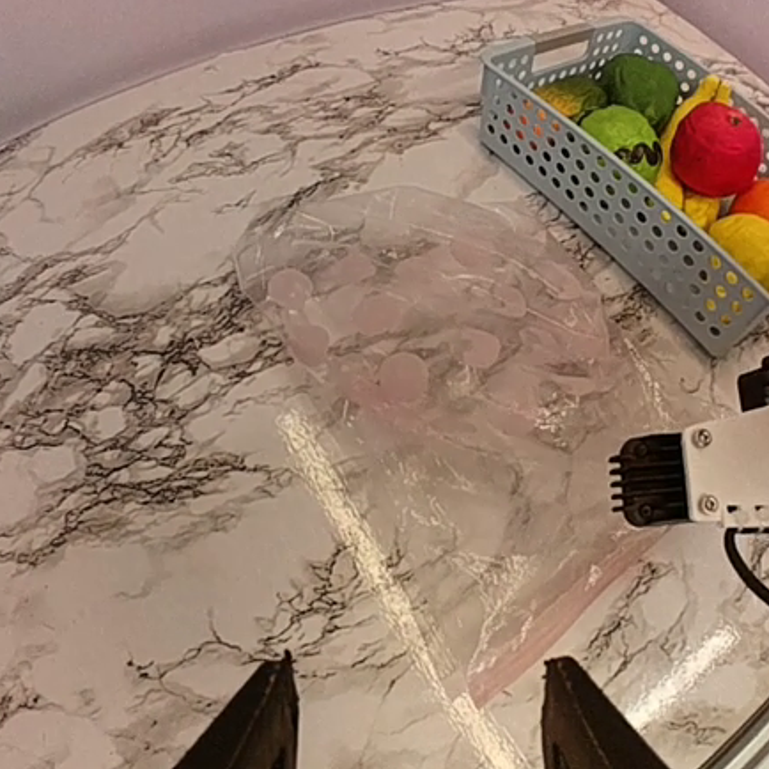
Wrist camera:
**Question:** If the gripper moved right, as seen from its wrist camera, would that carry it toward the lemon at pixel (750, 240)? Answer in JSON.
**Answer:** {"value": "yes"}

**Question:** If you were moving the grey-blue slotted basket at pixel (617, 206) instead, would you move it left or right, as the camera sees it, to put it dead centre? Answer in JSON.
**Answer:** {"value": "left"}

